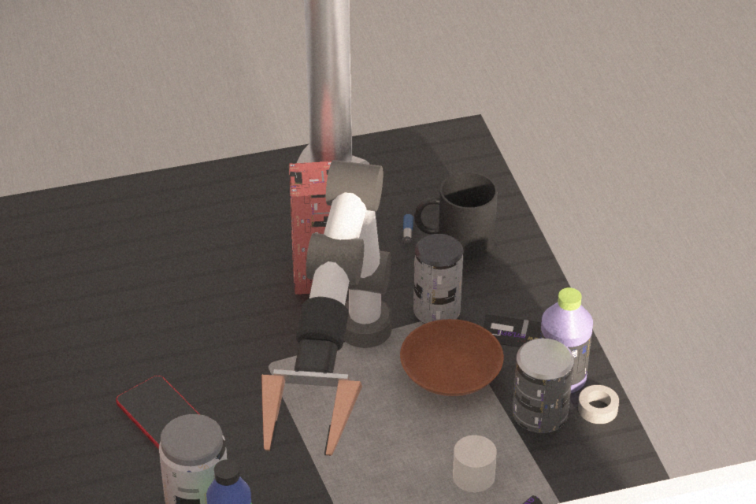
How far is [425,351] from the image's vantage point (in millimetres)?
2496

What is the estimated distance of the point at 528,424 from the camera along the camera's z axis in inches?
94.06

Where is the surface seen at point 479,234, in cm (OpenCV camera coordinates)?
(14.6, -2.5, 261.6)

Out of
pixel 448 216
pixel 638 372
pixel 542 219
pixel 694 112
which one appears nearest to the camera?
pixel 448 216

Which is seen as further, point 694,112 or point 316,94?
point 694,112

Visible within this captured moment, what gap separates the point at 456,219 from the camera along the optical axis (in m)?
2.598

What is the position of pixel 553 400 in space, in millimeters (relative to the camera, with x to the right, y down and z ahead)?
(227, 192, 2353)

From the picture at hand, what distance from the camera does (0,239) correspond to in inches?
105.30

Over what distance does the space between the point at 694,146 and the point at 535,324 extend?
169.5 centimetres

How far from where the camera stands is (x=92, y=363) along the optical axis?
2.488 metres

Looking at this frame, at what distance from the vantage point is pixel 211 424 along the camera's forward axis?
2.247 metres

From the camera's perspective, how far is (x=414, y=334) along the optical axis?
8.171 feet

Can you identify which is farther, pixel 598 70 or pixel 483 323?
pixel 598 70

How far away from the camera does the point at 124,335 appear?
252.8 centimetres

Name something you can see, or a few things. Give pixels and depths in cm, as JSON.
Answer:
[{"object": "cylinder", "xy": [474, 463], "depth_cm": 229.5}]

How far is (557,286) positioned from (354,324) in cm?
31.3

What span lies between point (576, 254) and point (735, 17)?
985 millimetres

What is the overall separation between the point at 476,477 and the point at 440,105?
6.676 feet
